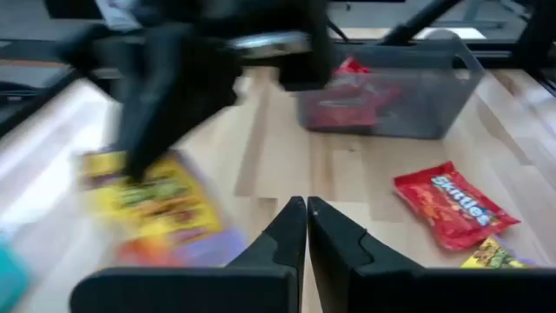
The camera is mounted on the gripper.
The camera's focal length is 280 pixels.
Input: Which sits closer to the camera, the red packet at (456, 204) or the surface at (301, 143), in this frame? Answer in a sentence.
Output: Of the red packet at (456, 204) and the surface at (301, 143), the lower depth value goes to the red packet at (456, 204).
